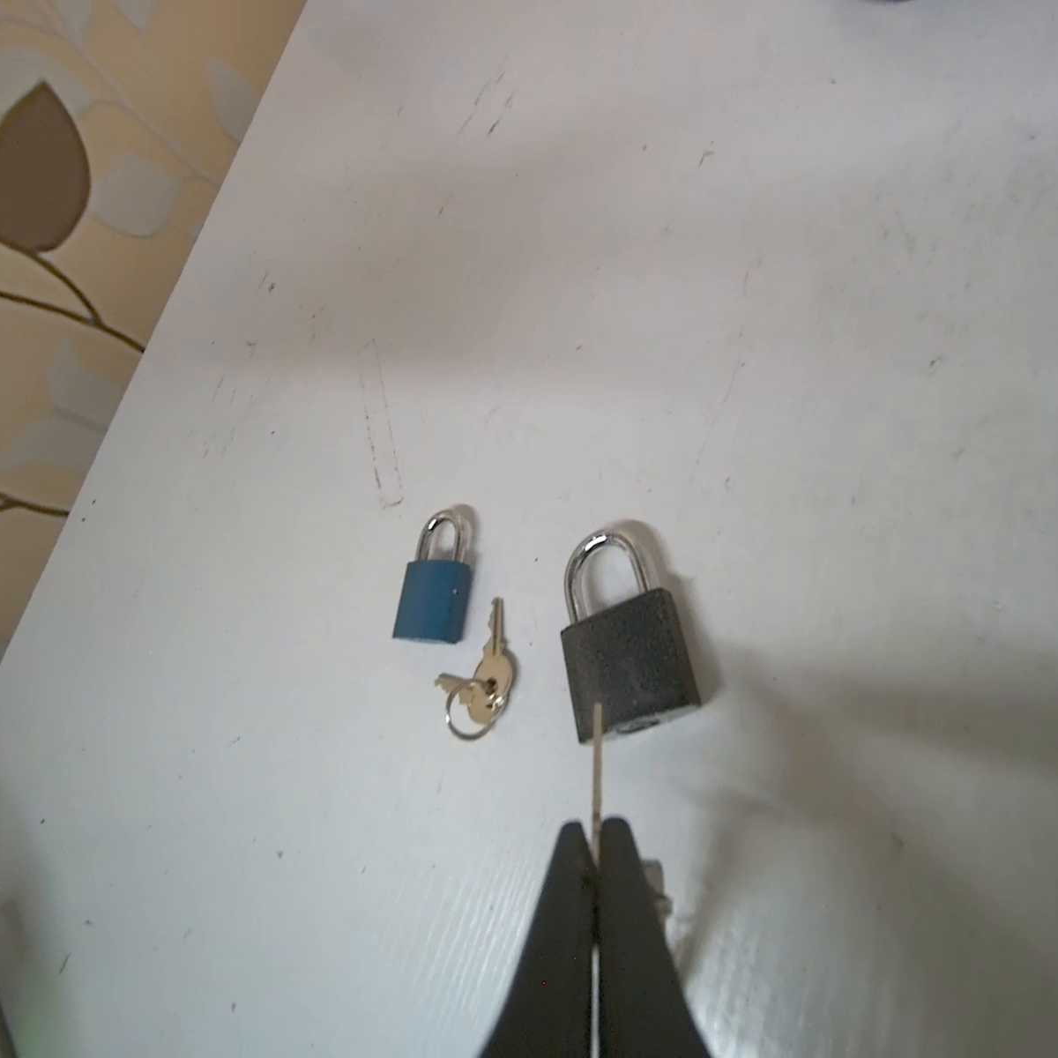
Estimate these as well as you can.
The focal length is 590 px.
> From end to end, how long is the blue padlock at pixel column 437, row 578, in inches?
About 1.7 in
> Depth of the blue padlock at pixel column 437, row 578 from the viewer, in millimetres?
About 193 mm
